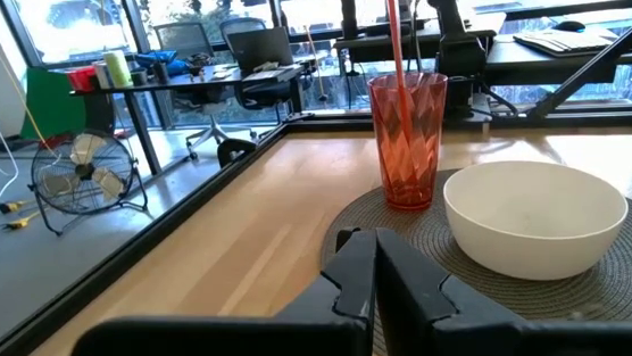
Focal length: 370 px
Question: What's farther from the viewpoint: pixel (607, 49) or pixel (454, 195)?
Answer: pixel (607, 49)

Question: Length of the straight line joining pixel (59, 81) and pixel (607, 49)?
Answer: 306.1 cm

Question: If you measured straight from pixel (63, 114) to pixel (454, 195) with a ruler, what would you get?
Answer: 298.7 cm

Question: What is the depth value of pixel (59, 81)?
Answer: 261.4 cm

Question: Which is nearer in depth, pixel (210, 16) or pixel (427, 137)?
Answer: pixel (427, 137)

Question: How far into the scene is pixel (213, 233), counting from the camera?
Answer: 47.6 cm

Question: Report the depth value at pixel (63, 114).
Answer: 263.5 cm

